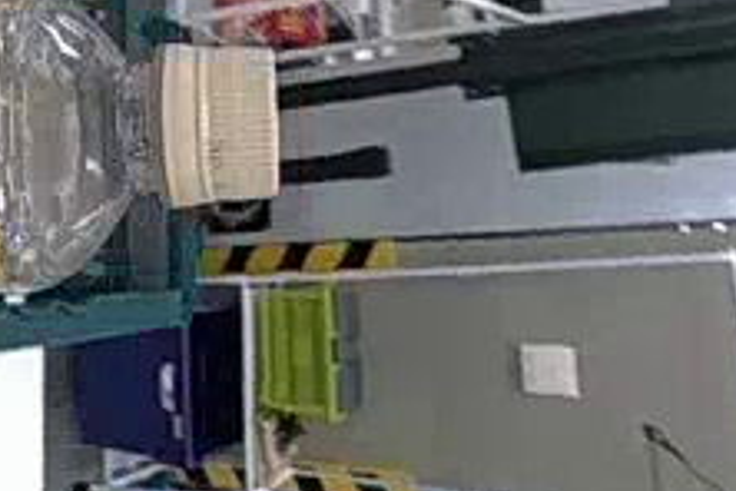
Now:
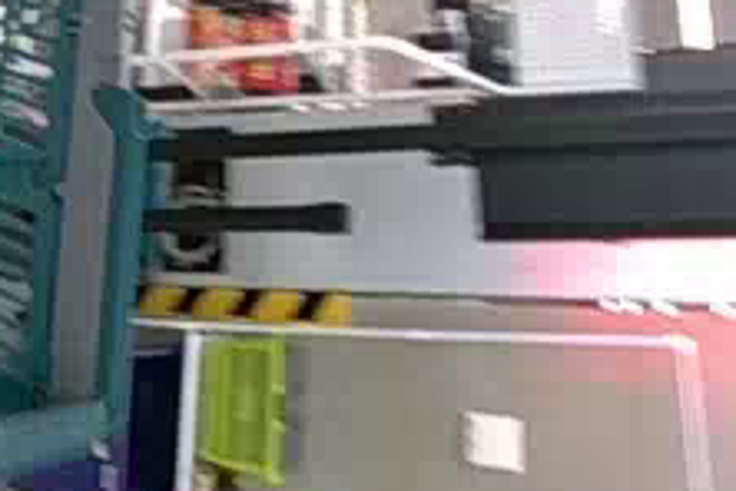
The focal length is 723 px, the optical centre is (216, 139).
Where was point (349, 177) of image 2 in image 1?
[387, 122]
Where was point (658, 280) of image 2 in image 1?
[707, 199]
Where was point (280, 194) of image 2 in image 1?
[321, 144]
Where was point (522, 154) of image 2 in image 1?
[553, 80]
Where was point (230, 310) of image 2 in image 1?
[281, 264]
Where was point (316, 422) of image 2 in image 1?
[372, 362]
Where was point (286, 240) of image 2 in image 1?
[330, 190]
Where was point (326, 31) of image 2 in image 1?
out of view
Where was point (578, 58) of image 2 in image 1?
out of view
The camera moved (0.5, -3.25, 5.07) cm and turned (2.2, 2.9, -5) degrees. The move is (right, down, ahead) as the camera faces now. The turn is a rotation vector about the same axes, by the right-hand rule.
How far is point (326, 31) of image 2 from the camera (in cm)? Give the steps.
Same point in image 1: out of view, so can't triangulate
Estimated depth: about 140.6 cm
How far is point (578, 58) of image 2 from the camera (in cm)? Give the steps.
Same point in image 1: out of view, so can't triangulate
Estimated depth: about 126.1 cm
